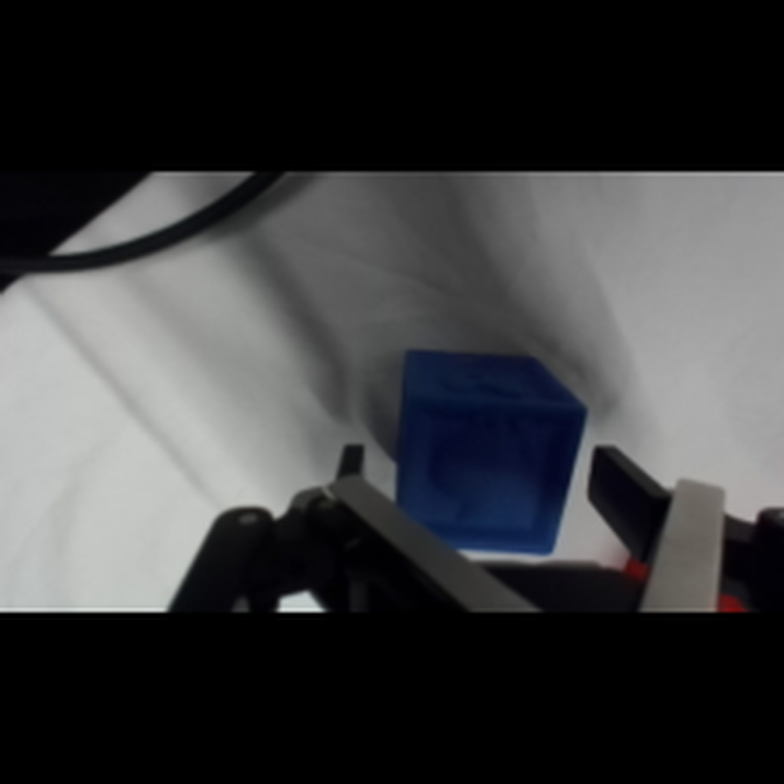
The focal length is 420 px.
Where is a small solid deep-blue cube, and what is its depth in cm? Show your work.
Position in the image: (488, 446)
Opposite edges: (399, 445), (574, 460)
Apparent size = sqrt((574 - 399)**2 + (460 - 445)**2) = 176 px
Real size ~ 5.6 cm
Depth = focal length * real size / apparent size = 420 * 5.6 / 176 = 13.4 cm
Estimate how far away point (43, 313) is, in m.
0.172
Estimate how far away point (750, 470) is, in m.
0.188
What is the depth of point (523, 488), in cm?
13.9
